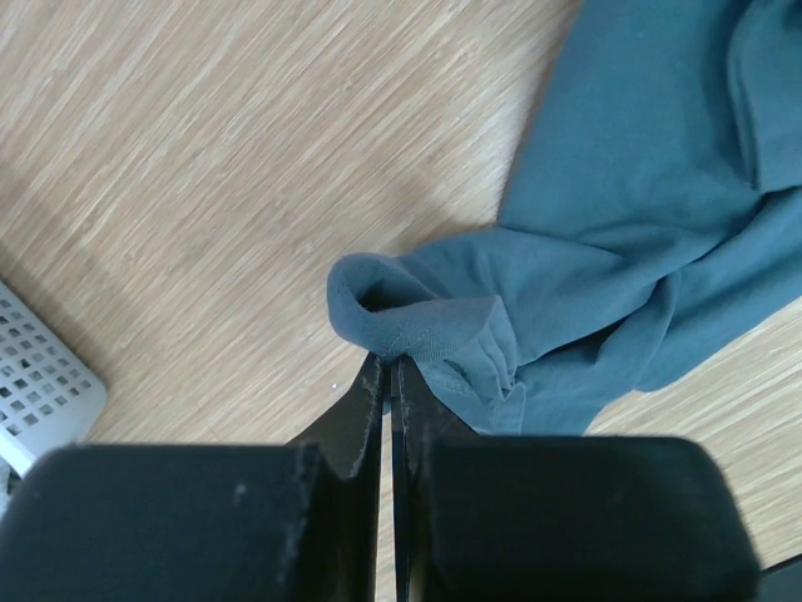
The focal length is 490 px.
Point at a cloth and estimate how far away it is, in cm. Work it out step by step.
Location: (644, 243)
Endpoints: (531, 130), (742, 332)
Span in the image = √((742 - 531)² + (332 - 130)²) = 292 px
True span ≈ 15.6 cm
Distance = focal length × true span / span in the image = 490 × 15.6 / 292 = 26.2 cm
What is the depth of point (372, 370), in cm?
12.8
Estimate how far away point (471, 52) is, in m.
0.26
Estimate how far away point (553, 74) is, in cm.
25.2
